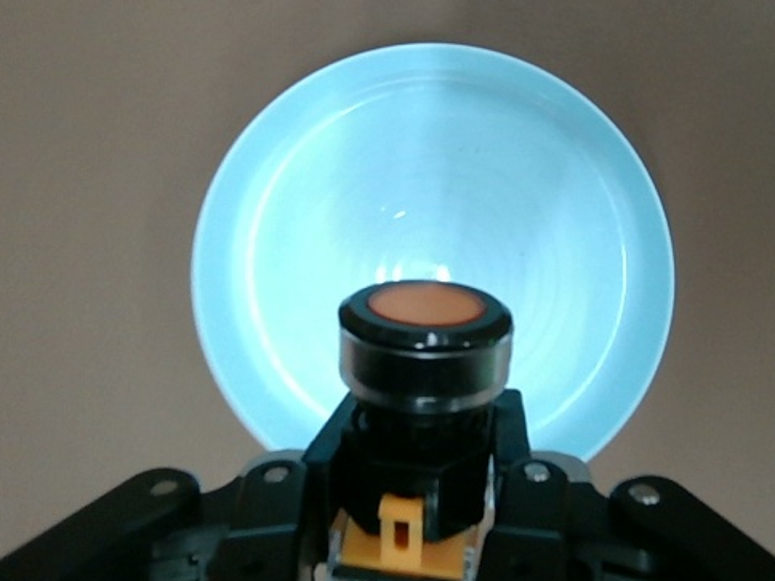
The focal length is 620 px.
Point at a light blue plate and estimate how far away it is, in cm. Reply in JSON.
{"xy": [410, 160], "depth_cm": 24.5}
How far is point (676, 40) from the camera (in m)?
0.248
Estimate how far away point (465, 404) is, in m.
0.119
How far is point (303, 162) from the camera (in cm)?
24.3
